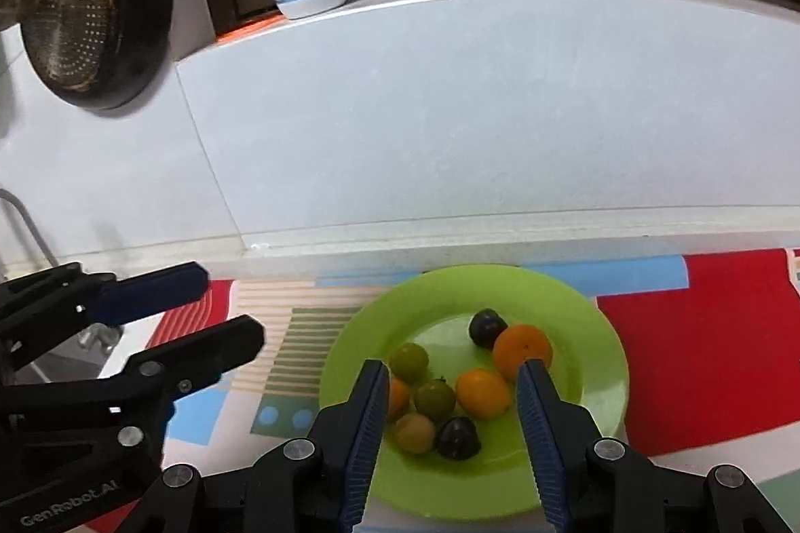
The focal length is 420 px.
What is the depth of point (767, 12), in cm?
22.2
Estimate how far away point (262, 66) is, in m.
0.28
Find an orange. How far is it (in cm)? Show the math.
Pixel: (520, 344)
Edge pixels: (493, 360), (547, 339)
Size in the image = √((547 − 493)² + (360 − 339)²) = 58 px
True size ≈ 3.9 cm
Depth = focal length × true size / size in the image = 420 × 3.9 / 58 = 28.2 cm
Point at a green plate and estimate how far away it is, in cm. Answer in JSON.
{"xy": [429, 310], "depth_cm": 34.6}
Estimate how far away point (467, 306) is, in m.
0.35
